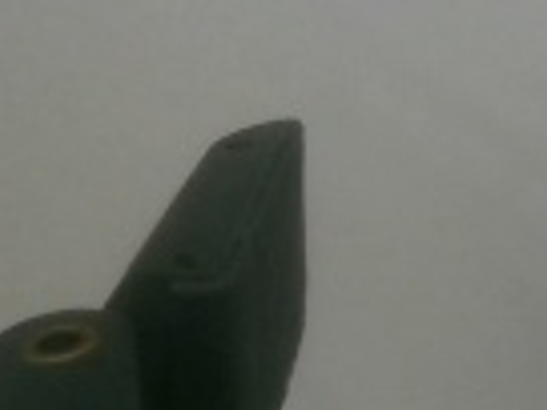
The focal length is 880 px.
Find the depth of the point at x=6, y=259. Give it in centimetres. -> 24
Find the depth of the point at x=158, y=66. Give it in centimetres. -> 26
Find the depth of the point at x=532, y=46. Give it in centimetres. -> 24
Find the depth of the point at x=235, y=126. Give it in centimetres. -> 24
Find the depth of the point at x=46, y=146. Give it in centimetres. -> 25
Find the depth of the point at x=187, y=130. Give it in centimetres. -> 25
